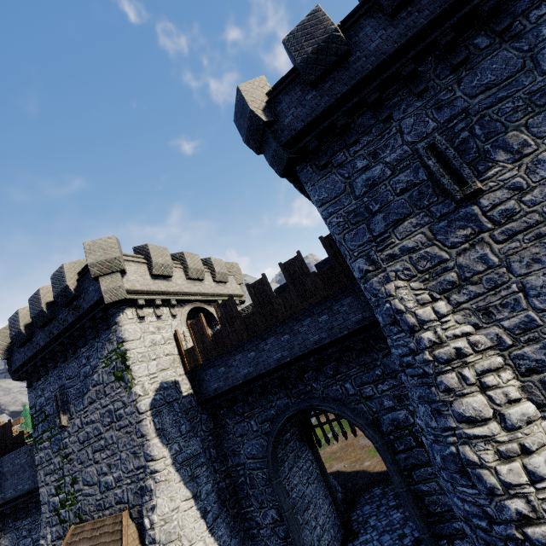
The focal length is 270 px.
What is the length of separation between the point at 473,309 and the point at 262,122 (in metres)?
7.90

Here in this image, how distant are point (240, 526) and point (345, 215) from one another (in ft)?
45.4

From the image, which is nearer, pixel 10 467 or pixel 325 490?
pixel 325 490

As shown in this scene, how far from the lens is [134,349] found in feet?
40.1

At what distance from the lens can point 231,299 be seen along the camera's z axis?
41.7 ft

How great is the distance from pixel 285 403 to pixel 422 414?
21.2ft

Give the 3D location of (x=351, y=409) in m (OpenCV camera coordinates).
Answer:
(2.99, 5.21, 10.45)

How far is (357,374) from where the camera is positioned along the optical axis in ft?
34.5

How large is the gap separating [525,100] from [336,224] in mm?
5001

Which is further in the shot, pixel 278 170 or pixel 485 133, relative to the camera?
pixel 278 170

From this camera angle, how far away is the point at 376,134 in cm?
777

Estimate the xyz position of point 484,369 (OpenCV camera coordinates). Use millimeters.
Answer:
(4598, 2109, 5945)

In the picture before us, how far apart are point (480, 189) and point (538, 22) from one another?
397 cm

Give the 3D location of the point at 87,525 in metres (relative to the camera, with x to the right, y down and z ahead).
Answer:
(-8.15, 11.11, 11.99)

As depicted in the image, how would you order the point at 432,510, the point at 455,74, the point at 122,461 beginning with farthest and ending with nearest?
the point at 122,461 → the point at 432,510 → the point at 455,74

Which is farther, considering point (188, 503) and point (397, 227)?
point (188, 503)

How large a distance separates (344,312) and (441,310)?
4220 millimetres

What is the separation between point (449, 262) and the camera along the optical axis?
6652 millimetres

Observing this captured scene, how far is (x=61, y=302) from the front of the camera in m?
13.5

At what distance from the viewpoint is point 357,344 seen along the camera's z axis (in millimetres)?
10266

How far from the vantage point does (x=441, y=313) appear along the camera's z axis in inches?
256

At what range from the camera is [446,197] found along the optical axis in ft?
22.3

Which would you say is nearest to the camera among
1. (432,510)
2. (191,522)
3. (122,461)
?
(432,510)
